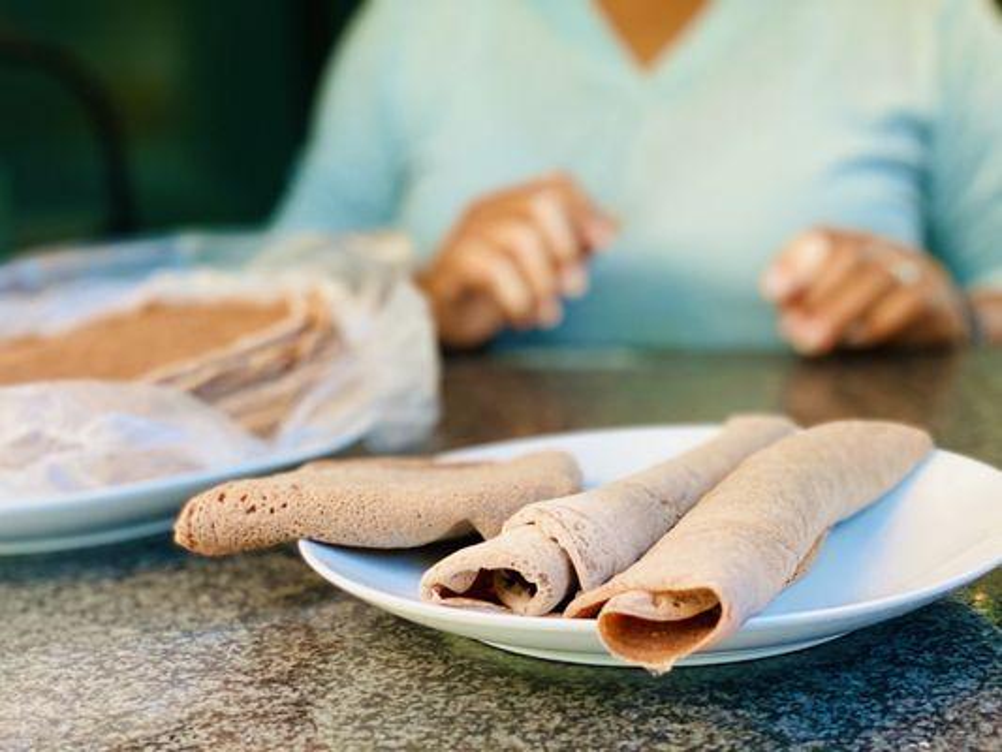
the folded flatbread @ (371, 501) camera range	0.820 metres
depth reading for the surface at (348, 335)	1.061 metres
point-to-point distance the surface at (431, 508)–the folded flatbread @ (371, 501)	0.023 metres
the surface at (431, 508) distance from viewpoint	0.818 metres
